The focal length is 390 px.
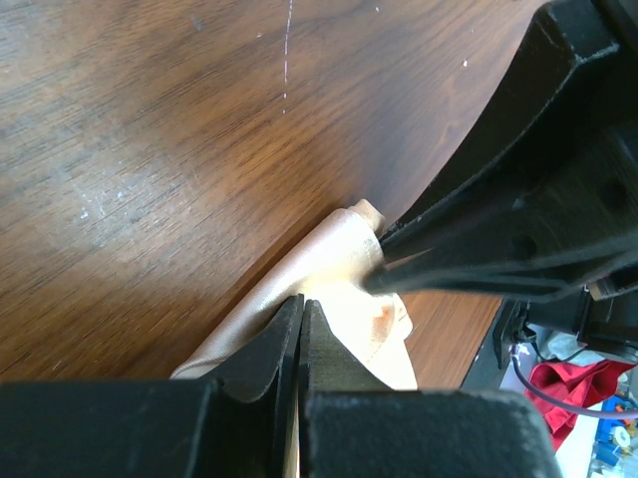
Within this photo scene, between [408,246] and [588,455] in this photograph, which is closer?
[408,246]

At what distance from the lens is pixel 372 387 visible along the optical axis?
0.240ft

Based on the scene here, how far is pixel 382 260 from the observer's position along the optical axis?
0.170 metres

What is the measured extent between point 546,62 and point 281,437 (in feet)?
0.348

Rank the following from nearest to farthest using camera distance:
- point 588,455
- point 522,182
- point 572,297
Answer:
point 522,182 < point 572,297 < point 588,455

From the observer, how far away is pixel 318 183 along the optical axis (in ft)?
0.516

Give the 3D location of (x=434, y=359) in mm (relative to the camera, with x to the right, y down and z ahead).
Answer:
(85, 92, 302)

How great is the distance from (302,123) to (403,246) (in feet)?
0.208

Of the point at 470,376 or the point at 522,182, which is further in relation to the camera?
the point at 470,376

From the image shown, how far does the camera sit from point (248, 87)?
12.2cm

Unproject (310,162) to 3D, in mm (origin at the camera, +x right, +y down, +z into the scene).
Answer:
(-6, -31, 151)

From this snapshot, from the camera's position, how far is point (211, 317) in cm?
12.7

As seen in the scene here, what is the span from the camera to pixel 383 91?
18.1 cm

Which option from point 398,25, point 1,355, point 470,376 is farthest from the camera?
point 470,376

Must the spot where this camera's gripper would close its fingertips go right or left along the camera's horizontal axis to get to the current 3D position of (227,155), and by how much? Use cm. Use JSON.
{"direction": "left", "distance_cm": 2.2}

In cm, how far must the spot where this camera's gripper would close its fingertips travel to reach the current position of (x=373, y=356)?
7.0

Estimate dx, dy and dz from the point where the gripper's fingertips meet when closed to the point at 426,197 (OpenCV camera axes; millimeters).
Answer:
(47, -41, 1)

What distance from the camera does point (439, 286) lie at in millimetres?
169

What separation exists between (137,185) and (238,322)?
55mm

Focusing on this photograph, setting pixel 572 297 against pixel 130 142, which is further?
pixel 572 297

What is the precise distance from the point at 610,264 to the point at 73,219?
14.7cm

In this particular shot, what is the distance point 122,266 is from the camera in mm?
101

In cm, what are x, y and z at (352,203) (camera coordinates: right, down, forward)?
(1.2, -1.8, 17.7)

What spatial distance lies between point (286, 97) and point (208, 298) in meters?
0.073

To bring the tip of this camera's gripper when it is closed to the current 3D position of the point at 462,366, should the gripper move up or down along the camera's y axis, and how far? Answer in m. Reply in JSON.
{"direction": "down", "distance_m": 0.094}

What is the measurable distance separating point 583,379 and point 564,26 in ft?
2.695

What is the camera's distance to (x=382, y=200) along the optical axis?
198 millimetres
